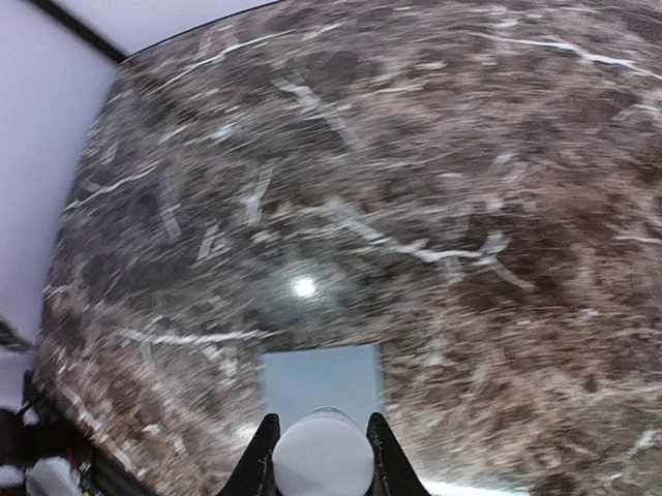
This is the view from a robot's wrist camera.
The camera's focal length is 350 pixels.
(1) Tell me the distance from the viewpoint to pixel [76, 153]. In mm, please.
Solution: 601 mm.
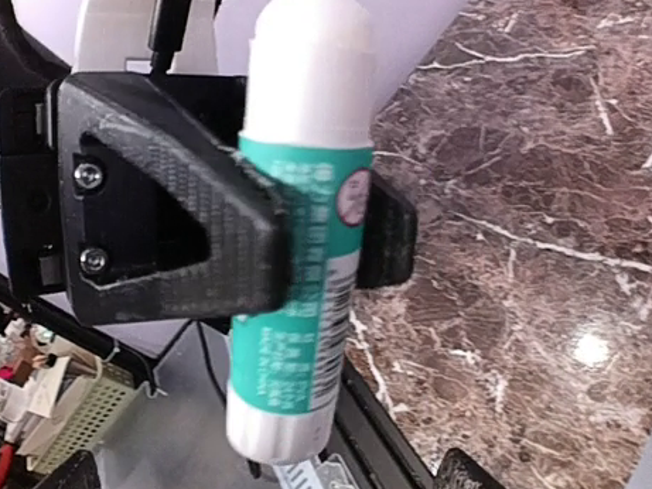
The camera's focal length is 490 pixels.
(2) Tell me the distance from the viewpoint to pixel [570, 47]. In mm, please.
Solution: 471 mm.
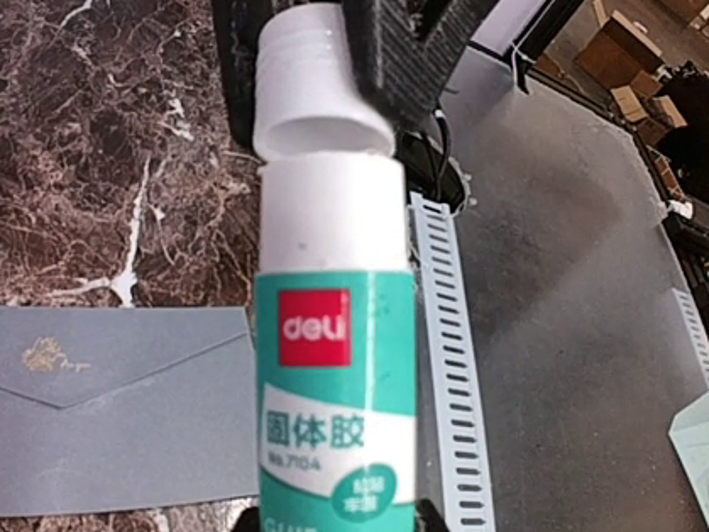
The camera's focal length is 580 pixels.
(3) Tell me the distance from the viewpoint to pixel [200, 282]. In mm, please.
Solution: 334 mm.
